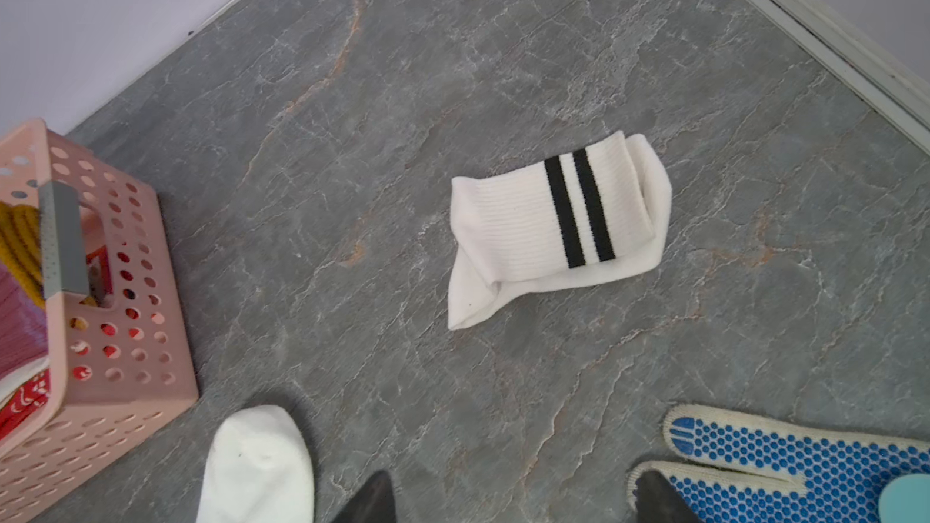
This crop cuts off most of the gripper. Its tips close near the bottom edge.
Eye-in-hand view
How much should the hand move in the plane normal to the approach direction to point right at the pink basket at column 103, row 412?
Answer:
left 23.6cm, then down 8.1cm
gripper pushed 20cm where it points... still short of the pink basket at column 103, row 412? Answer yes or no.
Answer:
no
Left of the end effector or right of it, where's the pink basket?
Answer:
left
